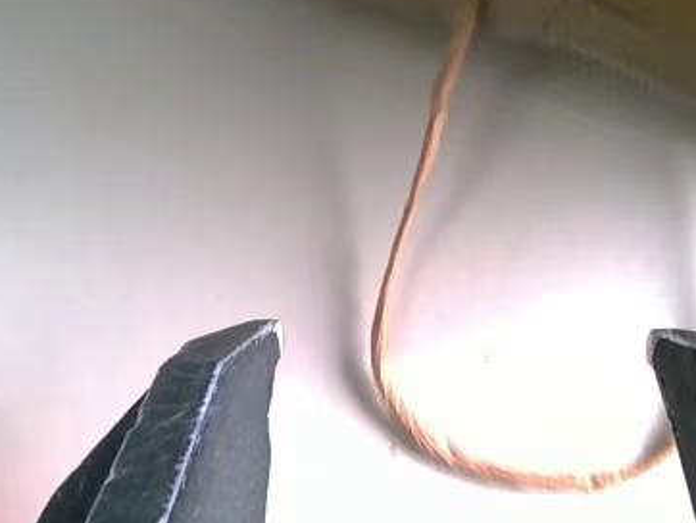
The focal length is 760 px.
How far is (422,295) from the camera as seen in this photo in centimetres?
15.9

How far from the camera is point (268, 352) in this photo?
3.77 inches

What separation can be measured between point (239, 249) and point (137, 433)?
0.295ft

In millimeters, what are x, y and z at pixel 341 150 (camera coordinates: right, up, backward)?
(-1, 24, -167)

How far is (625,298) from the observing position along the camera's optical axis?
0.160 m

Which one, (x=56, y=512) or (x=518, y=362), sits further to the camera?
(x=518, y=362)

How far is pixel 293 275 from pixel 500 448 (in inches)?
2.14

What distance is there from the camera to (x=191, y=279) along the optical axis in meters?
0.157

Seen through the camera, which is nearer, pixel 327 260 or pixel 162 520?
pixel 162 520

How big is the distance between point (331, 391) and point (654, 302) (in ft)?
0.237

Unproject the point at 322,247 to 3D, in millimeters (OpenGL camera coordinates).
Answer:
(-5, 3, -159)

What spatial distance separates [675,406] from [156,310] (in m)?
0.101

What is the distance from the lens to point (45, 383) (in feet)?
0.485

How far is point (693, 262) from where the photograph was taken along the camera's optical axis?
0.532ft

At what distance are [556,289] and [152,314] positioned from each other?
0.084m

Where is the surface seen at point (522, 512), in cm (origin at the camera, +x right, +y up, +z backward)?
(3.3, -4.8, -14.1)

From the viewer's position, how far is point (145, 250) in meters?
0.158

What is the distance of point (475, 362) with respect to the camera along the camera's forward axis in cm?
15.4

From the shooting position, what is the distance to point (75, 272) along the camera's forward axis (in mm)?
156

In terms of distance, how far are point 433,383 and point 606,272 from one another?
0.046m

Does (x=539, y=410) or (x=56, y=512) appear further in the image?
(x=539, y=410)
